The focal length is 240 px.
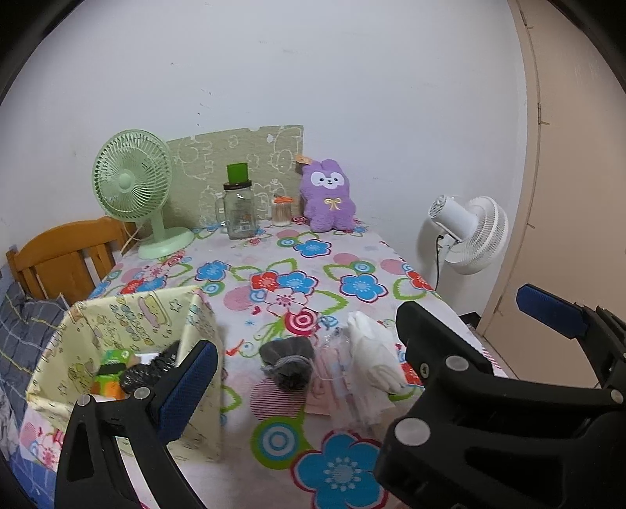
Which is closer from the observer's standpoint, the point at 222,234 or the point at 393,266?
the point at 393,266

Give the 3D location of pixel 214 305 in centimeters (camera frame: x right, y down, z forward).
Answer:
(-16.0, 5.1, 35.8)

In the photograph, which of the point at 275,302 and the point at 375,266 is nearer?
the point at 275,302

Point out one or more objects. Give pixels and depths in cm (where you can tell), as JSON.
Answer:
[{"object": "green desk fan", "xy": [137, 196], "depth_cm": 39.5}, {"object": "grey rolled sock", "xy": [288, 362], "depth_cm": 22.5}, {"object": "white folded cloth", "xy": [372, 360], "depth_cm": 19.8}, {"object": "small jar", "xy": [283, 210], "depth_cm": 63.6}, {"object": "yellow fabric box", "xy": [129, 325], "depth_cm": 22.0}, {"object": "green-orange toy", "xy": [112, 372]}]

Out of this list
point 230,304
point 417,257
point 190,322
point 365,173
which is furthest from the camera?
point 417,257

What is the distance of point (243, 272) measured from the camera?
44.6 centimetres

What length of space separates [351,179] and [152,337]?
0.680m

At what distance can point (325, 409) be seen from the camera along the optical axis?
210 millimetres

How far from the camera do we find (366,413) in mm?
182

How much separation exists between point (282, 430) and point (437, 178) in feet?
2.939

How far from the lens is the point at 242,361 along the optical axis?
26.8 cm

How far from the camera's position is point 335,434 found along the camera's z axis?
0.625 ft

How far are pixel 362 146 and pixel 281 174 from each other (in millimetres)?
267

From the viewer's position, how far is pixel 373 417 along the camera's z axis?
0.182 meters

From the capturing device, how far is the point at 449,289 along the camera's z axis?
1.067 meters

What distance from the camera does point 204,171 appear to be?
0.605 metres

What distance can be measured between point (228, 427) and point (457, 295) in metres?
1.243

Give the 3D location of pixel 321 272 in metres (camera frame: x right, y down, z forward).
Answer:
(0.010, -0.002, 0.443)
